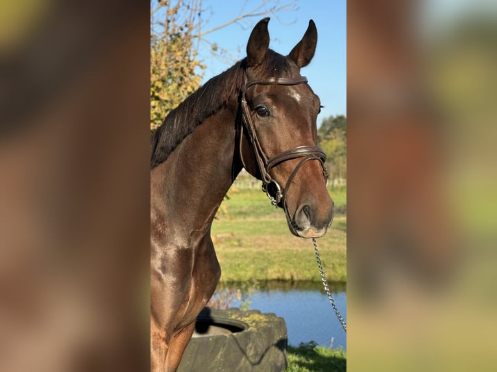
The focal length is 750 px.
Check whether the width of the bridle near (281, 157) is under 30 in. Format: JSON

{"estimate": true}

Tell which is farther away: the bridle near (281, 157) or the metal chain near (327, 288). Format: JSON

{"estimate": "bridle"}

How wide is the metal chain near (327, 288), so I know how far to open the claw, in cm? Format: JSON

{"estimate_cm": 1.2}

